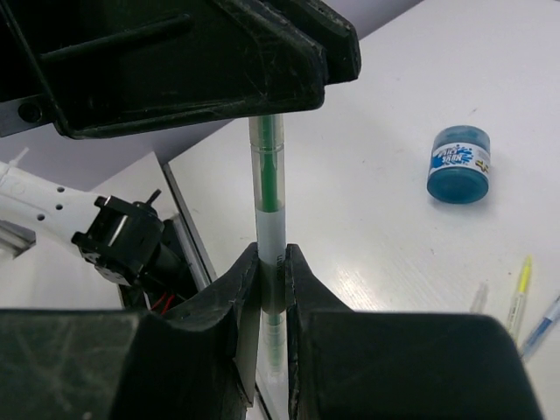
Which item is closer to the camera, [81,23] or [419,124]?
[81,23]

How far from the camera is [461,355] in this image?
31 millimetres

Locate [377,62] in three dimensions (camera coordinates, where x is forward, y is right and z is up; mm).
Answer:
(619, 163, 262)

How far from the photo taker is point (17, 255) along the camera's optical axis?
0.630 metres

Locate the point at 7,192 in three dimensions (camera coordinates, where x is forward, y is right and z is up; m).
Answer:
(0.344, -0.284, 0.015)

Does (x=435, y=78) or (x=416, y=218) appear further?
(x=435, y=78)

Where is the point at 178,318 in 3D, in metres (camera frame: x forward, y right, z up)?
(0.071, -0.023, -0.023)

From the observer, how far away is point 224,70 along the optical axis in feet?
0.274

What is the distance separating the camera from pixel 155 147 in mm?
672

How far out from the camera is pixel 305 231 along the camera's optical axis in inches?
18.23

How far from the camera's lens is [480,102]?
0.490m

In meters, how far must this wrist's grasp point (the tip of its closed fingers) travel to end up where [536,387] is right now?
0.297

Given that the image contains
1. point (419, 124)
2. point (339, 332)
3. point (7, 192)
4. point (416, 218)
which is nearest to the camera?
point (339, 332)

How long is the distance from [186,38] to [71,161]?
2.121ft

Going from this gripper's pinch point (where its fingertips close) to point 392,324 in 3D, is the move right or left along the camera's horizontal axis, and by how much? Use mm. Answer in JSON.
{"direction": "right", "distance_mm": 16}

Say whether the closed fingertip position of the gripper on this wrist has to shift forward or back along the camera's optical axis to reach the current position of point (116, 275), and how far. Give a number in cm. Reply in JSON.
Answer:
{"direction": "forward", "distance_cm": 22.9}

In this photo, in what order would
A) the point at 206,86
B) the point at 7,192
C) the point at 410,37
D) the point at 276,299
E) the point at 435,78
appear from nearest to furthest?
the point at 206,86 < the point at 276,299 < the point at 7,192 < the point at 435,78 < the point at 410,37

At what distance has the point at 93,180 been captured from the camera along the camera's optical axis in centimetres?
65.8

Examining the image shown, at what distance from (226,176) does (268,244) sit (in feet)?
1.559

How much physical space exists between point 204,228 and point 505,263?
1.297ft

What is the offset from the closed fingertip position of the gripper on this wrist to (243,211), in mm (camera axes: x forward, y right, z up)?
(371, -61, 13)

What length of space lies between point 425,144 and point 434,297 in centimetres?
22.1

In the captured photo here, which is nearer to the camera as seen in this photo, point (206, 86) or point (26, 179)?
point (206, 86)

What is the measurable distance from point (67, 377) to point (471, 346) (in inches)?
1.44

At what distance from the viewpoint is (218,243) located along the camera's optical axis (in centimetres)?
50.0

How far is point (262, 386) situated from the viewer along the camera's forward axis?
0.367 m
